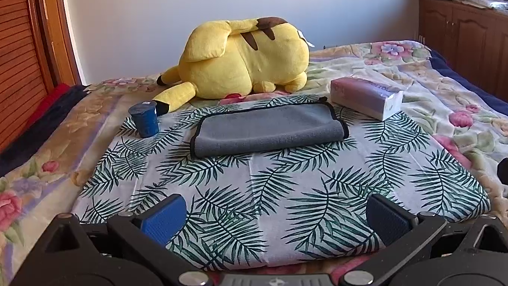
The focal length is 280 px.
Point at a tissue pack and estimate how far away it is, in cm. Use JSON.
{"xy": [367, 96], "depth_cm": 57.7}
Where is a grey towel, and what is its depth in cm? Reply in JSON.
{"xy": [269, 130], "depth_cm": 54.0}
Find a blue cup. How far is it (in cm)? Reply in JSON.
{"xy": [146, 119], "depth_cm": 55.4}
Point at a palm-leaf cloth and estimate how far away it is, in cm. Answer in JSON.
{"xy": [275, 195], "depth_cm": 39.6}
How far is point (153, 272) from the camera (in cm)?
6.4
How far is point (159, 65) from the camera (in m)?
1.725
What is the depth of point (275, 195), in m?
0.396
